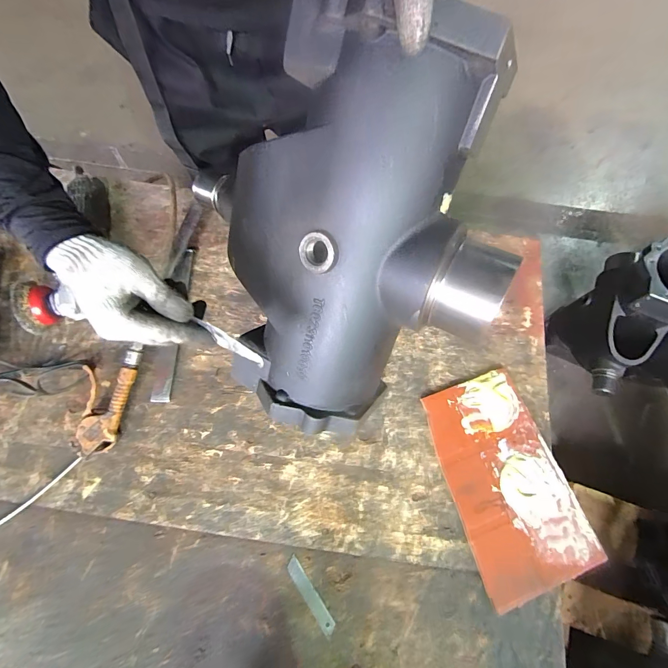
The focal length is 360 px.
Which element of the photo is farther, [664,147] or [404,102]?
[664,147]

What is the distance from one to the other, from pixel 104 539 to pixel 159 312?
1.256 feet

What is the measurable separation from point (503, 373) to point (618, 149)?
62.96 inches

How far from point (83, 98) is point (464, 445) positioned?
171.0 cm

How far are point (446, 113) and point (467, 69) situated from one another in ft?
0.108

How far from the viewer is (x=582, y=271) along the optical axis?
122.3 centimetres

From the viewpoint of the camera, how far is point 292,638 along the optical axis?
0.460 metres

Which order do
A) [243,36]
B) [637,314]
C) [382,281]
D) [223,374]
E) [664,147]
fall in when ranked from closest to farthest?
[382,281] → [243,36] → [223,374] → [637,314] → [664,147]

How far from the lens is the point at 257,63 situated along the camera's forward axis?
47.7cm

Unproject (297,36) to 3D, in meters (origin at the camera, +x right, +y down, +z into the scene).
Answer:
(-0.032, -0.260, 0.310)

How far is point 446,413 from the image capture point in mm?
557

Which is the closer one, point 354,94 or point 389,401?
point 354,94

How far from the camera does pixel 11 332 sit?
1.917 feet

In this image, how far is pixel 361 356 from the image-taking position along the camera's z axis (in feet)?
1.311

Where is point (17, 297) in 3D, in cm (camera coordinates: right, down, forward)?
(-45.7, -5.3, 51.4)

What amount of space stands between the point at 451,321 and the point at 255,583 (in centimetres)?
42.9

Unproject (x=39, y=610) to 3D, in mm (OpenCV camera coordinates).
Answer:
(-386, 363, 466)

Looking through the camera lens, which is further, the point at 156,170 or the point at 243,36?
the point at 156,170

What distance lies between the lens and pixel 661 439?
1020 millimetres

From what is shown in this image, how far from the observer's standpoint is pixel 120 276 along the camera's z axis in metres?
0.309

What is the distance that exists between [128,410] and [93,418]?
0.152ft

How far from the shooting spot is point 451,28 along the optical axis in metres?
0.264

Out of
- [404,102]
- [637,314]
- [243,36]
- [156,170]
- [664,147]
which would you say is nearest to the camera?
[404,102]
